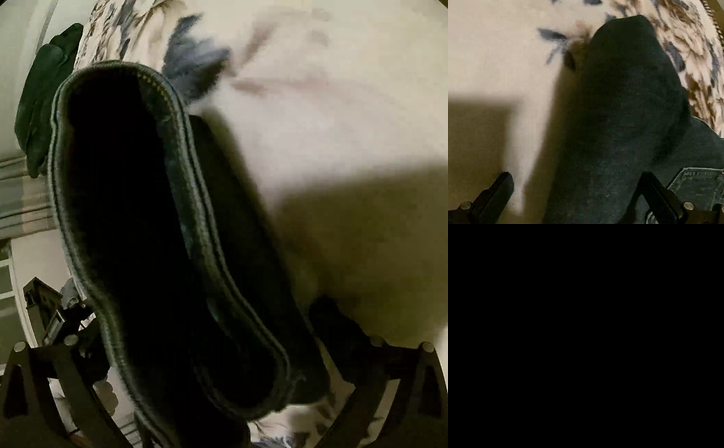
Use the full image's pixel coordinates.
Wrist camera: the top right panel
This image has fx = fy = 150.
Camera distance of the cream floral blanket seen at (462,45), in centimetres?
7.0 centimetres.

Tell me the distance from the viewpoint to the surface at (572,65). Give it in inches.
Its depth is about 4.1 inches.

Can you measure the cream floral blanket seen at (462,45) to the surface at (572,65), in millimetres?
Looks like 80 millimetres.

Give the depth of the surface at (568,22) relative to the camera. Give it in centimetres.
It's about 10.5 centimetres away.

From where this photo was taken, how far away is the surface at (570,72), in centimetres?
Maybe 10.3 centimetres.

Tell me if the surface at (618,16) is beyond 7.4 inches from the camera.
no

